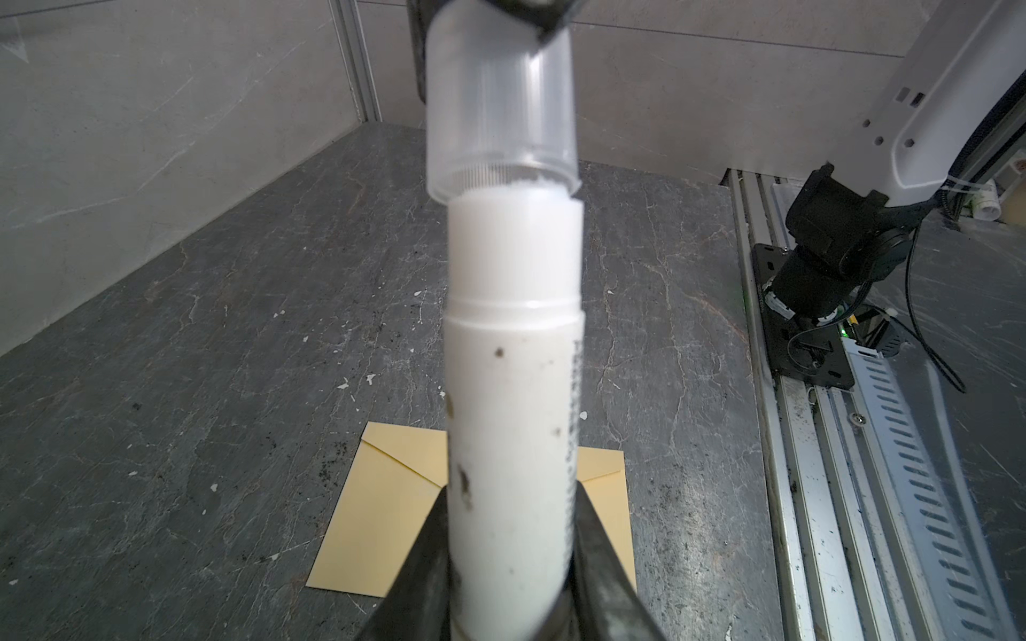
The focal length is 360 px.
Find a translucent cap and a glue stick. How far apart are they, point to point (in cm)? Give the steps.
Translucent cap: at (500, 111), depth ≈ 5.2 cm
Glue stick: at (511, 415), depth ≈ 5.6 cm
Difference in the image plane ≈ 4.3 cm
Depth difference = 5.6 - 5.2 = 0.4 cm
Total distance = sqrt(difference in the image plane^2 + depth difference^2) = sqrt(4.3^2 + 0.4^2) = 4.3 cm
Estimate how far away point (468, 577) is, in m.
0.063
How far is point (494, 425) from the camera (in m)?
0.057
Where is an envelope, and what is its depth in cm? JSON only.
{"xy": [377, 510], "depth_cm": 26.8}
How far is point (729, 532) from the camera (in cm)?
26.5
